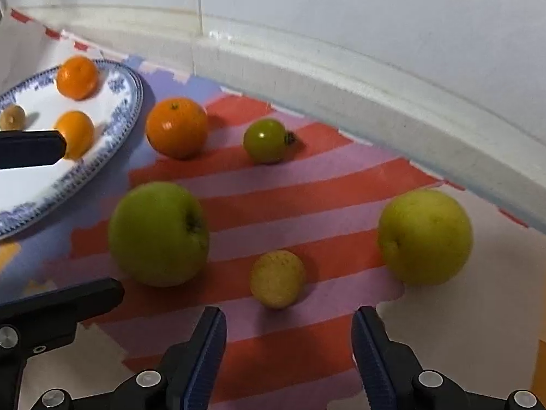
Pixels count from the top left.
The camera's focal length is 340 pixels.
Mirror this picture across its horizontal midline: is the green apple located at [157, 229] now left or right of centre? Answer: left
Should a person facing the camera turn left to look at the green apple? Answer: no
